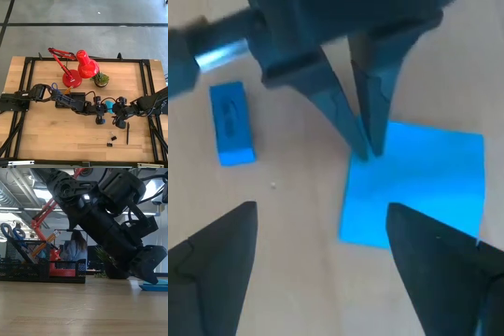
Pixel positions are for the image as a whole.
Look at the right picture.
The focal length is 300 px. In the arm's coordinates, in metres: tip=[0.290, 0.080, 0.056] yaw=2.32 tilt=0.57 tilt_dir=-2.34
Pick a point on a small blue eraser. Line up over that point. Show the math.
Small blue eraser: at (230, 122)
Where the gripper would land: (321, 224)
Gap right in the image ≈ -0.052 m
Gap up in the image ≈ 0.058 m
Image right, in the arm's axes = (cos(yaw), sin(yaw)) = (cos(2.32), sin(2.32)) = (-0.681, 0.732)
Image up, in the arm's axes = (-sin(yaw), cos(yaw)) = (-0.732, -0.681)
Move = gap right * image right + gap up * image up = -0.052 * (-0.681, 0.732) + 0.058 * (-0.732, -0.681) = (-0.007, -0.078) m
Goal = tip + move = (0.290, 0.080) + (-0.007, -0.078) = (0.283, 0.002) m
Length of the move = sqrt((-0.007)^2 + (-0.078)^2) = 0.078 m
Lined up to begin with (within 0.02 m)? 0.078 >= 0.02, so no
